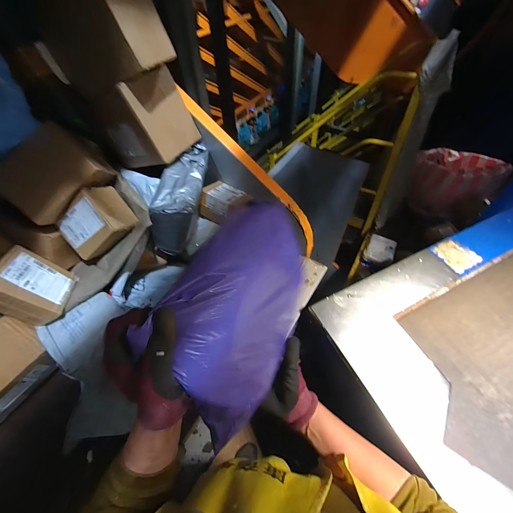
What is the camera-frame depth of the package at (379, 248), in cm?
168.2
